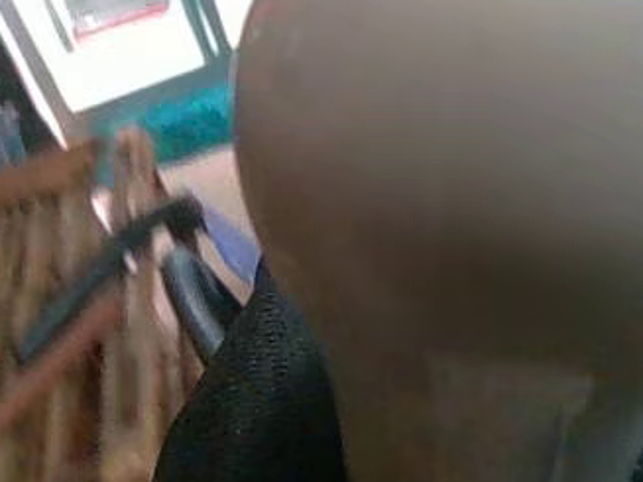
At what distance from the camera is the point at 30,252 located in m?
0.865

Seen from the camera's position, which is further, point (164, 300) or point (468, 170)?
point (164, 300)

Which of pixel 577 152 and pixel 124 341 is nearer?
pixel 577 152

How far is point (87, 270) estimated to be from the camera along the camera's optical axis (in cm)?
74.0

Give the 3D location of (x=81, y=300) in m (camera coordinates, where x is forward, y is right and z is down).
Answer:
(0.724, -0.209, 0.051)

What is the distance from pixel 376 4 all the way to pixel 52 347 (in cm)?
68.9

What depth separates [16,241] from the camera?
0.892 metres

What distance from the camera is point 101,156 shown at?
97.1cm

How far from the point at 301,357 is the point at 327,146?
0.018m

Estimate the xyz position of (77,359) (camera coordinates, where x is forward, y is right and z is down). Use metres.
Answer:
(0.698, -0.203, 0.098)

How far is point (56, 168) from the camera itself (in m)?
0.948

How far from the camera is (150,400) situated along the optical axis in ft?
2.125

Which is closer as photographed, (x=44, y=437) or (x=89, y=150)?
(x=44, y=437)

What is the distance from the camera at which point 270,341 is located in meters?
0.067

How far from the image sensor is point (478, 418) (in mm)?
62

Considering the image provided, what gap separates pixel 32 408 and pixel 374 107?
0.668 meters

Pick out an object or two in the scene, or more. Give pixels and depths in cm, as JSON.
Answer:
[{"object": "broom handle", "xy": [526, 85], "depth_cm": 5.0}]
